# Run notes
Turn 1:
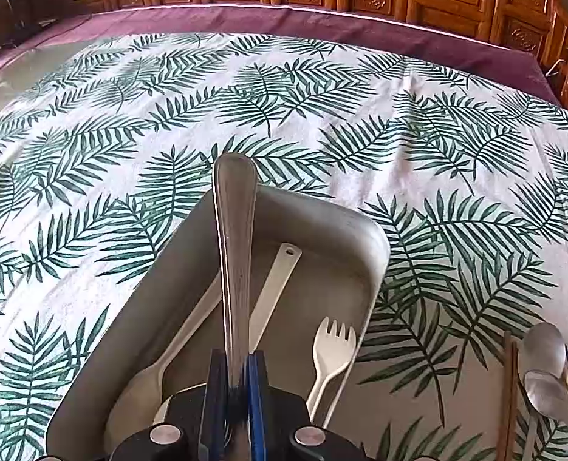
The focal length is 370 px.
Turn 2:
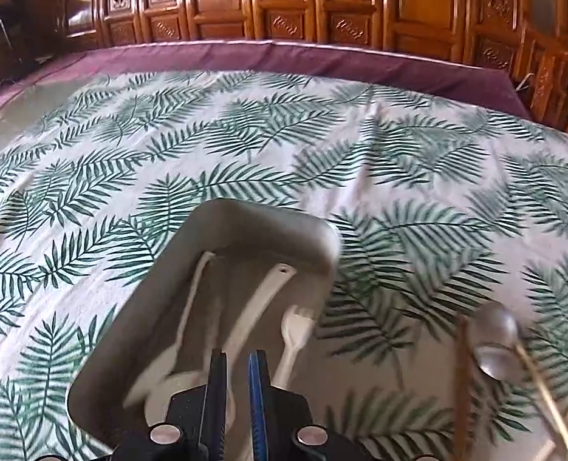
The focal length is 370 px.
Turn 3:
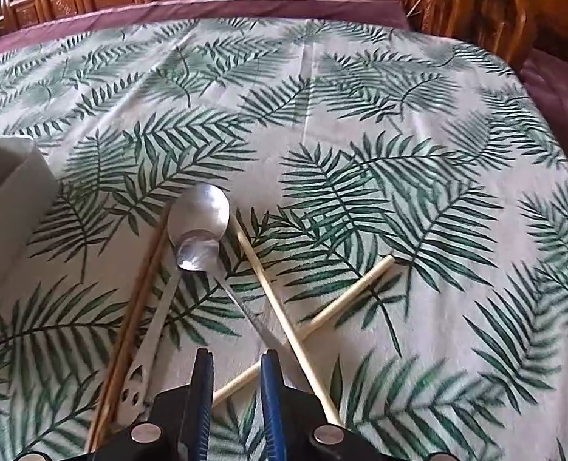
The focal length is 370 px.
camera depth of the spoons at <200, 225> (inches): 9.6
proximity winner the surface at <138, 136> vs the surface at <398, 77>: surface at <138, 136>
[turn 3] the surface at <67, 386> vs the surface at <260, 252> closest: surface at <67, 386>
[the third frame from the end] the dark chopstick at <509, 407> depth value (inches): 7.6
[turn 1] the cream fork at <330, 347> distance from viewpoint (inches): 8.0
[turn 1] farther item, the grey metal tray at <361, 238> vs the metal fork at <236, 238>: grey metal tray
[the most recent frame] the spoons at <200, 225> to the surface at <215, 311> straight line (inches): 2.4
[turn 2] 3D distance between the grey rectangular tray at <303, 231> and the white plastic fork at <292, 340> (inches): 3.5
